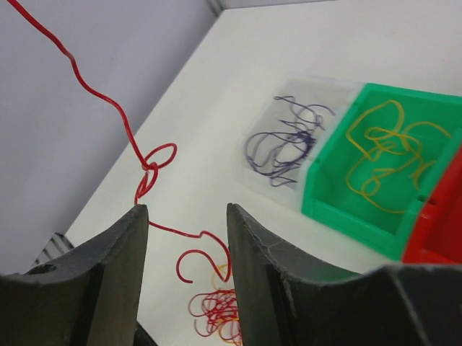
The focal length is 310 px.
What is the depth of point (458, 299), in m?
0.032
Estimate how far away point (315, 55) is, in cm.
57.1
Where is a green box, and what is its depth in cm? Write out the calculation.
Pixel: (406, 101)
Opposite edges: (343, 232), (422, 91)
Size in pixels = √((422 - 343)² + (232 - 91)²) = 162 px
Physical size ≈ 18.2 cm
Depth = focal length · physical size / size in pixels = 310 · 18.2 / 162 = 34.8 cm
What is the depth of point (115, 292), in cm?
8.2
